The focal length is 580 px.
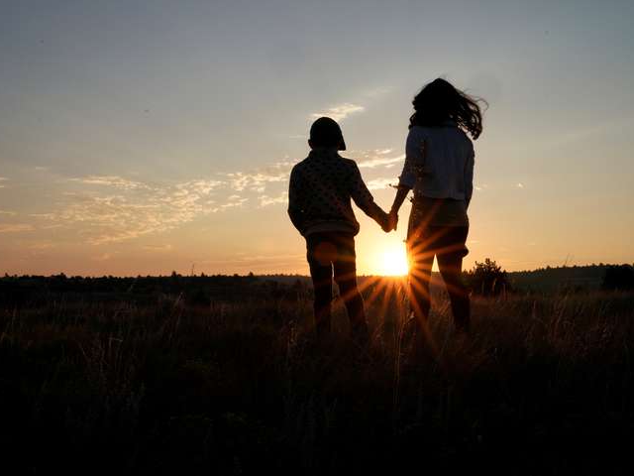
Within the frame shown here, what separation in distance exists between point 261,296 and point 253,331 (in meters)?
16.4

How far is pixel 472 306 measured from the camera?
339 inches

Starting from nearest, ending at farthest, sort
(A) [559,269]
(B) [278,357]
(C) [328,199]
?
1. (B) [278,357]
2. (C) [328,199]
3. (A) [559,269]

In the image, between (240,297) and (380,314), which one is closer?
(380,314)

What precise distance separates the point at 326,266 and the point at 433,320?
4.81 feet

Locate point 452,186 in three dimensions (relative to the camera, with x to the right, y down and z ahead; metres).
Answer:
(1.22, -0.46, 5.22)

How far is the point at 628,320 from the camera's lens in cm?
569

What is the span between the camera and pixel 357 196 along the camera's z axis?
224 inches

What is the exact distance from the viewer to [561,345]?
441 centimetres

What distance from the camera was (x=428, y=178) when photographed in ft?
17.3

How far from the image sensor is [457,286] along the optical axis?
531 cm

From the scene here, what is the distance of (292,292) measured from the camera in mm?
18115

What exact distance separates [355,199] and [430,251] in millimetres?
934

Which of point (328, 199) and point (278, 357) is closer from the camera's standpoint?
point (278, 357)

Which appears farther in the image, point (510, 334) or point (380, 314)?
point (380, 314)

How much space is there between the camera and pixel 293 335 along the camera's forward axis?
4330mm

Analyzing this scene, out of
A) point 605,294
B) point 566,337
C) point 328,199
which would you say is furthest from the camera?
point 605,294

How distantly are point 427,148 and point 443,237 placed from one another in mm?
824

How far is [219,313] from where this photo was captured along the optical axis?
23.2ft

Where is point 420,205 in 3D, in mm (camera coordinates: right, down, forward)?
(952, -296, 5324)

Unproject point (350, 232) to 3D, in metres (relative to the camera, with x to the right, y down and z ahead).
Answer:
(0.32, -0.05, 5.61)

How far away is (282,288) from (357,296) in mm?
19539

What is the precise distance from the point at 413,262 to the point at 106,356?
110 inches
